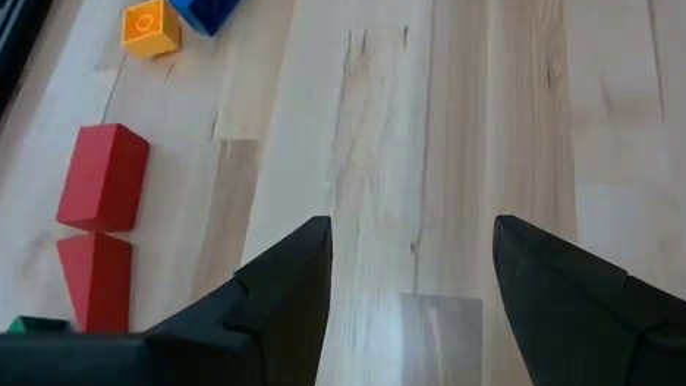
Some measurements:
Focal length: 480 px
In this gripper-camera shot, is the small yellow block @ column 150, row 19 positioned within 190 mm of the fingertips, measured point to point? no
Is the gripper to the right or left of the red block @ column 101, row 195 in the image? right
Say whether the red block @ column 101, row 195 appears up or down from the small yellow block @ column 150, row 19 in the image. down
